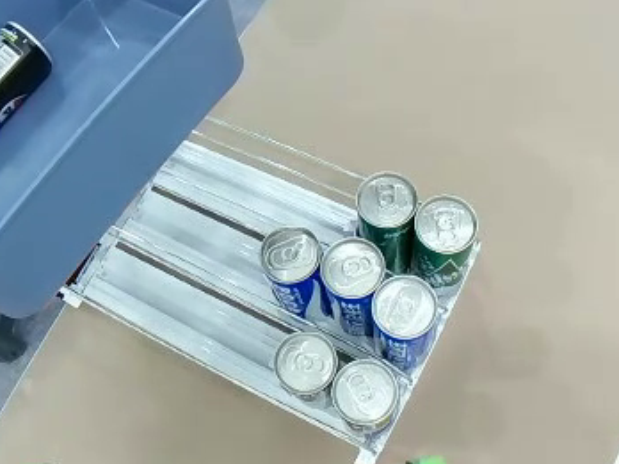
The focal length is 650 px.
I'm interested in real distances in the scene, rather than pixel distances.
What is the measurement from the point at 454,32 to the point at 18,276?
605mm

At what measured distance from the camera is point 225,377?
628 mm

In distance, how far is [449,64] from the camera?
0.744 meters

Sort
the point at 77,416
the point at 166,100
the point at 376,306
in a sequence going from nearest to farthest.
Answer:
the point at 166,100, the point at 376,306, the point at 77,416

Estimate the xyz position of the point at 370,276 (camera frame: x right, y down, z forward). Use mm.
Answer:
(49, 35, 505)

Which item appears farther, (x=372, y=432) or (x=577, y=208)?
(x=577, y=208)

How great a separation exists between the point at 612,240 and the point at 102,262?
1.843 ft

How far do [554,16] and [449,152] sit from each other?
0.257 metres

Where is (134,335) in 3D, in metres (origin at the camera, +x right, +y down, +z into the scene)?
(-0.185, 0.109, 0.656)

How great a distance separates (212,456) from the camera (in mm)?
599

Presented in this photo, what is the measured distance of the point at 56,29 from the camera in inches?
19.43

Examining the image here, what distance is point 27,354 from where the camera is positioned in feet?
5.297

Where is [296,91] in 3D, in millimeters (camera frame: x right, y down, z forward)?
(-14, -167, 751)

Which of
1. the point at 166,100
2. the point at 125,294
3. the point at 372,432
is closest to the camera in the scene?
the point at 166,100

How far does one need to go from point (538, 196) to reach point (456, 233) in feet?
0.683

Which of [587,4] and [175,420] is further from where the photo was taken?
[587,4]

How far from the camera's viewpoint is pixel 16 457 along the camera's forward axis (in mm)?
614

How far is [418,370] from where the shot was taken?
0.594m

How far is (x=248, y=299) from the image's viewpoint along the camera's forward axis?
0.652 metres

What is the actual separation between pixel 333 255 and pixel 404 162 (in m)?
0.225

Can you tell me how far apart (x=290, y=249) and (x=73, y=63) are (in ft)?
0.770

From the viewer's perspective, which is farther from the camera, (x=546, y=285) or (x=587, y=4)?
(x=587, y=4)

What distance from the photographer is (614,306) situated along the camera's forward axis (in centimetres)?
61.3
